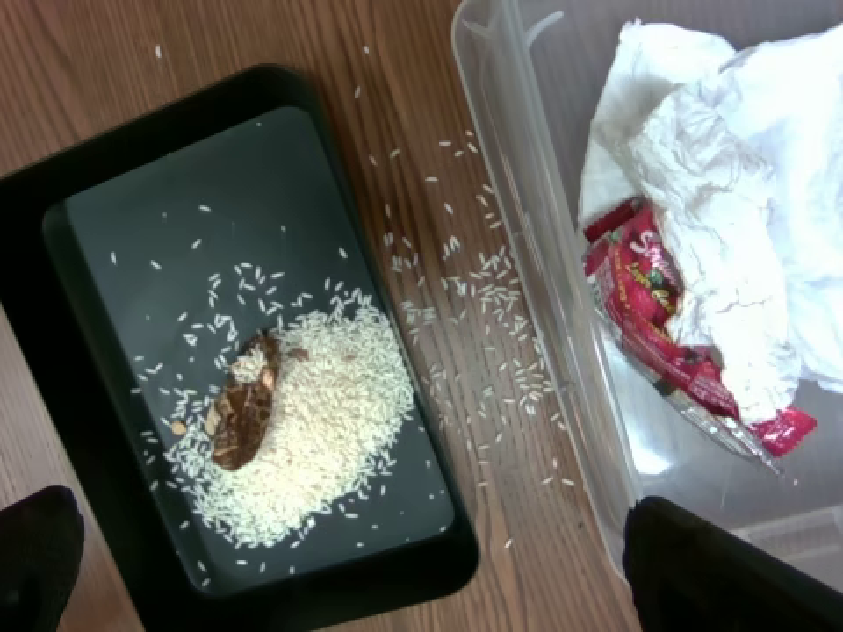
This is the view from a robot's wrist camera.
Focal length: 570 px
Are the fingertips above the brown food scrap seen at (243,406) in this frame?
No
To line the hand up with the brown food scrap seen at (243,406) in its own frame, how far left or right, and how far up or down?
Left 59 millimetres, down 98 millimetres
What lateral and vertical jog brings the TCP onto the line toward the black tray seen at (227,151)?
Left 68 millimetres, up 20 millimetres
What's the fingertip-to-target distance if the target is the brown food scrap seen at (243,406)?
Approximately 207 millimetres
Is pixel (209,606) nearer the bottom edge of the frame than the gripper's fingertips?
Yes
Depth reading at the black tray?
Approximately 296 millimetres
